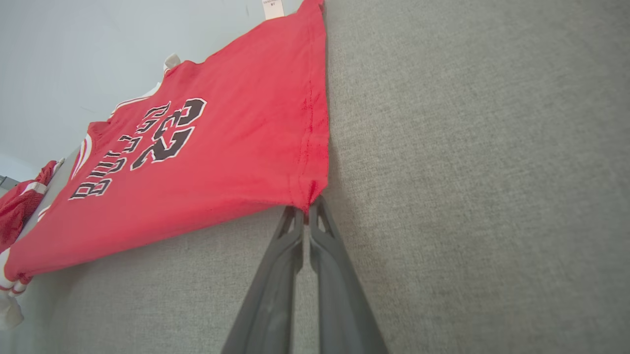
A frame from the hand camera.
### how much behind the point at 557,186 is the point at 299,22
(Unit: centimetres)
About 15.1 centimeters

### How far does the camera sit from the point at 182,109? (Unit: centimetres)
About 27.4 centimeters

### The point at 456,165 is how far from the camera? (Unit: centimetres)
About 12.0 centimeters

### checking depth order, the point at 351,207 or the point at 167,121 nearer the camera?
The point at 351,207

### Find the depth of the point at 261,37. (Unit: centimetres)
About 27.6 centimeters

